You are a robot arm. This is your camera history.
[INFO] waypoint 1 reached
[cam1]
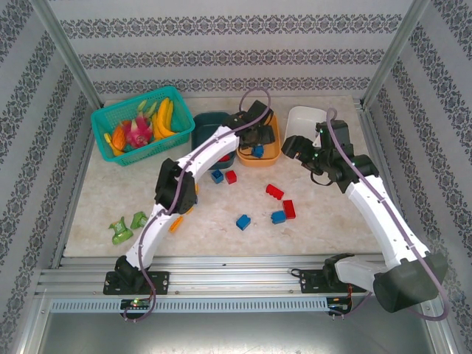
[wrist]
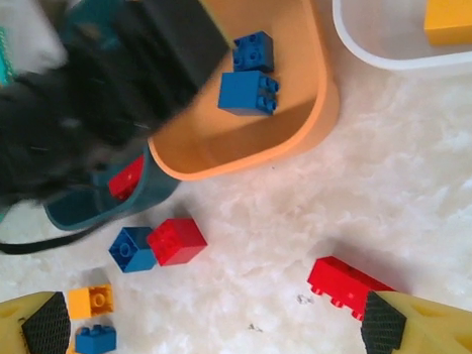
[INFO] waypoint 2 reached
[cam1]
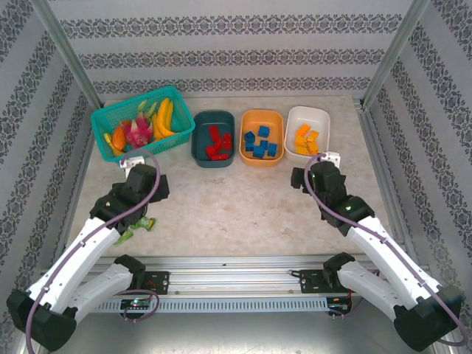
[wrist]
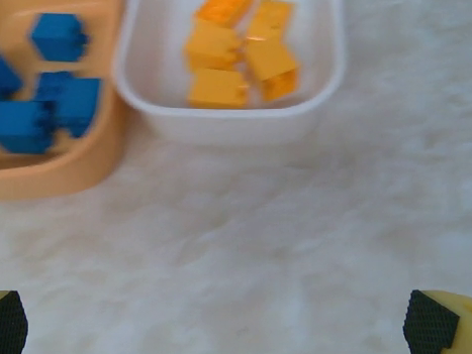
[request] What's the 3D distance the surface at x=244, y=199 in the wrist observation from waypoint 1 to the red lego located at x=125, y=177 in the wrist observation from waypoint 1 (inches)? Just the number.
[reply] 5.0
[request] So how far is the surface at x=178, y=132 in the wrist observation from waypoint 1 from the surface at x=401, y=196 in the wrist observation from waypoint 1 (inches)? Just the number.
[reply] 7.7
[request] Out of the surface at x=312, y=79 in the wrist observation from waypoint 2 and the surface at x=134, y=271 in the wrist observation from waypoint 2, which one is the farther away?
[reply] surface at x=312, y=79 in the wrist observation from waypoint 2
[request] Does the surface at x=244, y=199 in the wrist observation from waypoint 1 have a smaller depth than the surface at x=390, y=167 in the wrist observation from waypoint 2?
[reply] no
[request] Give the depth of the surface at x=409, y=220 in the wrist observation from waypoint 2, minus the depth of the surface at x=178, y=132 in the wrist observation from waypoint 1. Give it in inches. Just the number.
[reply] -3.1
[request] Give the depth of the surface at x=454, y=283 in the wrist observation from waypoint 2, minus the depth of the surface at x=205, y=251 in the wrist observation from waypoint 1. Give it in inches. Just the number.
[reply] -4.4
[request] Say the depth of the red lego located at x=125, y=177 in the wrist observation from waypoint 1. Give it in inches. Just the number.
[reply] 15.7
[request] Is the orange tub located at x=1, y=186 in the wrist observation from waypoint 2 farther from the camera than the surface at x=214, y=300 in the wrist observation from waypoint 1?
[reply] no
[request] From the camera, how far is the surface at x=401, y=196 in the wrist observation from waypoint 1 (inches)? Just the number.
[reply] 11.6
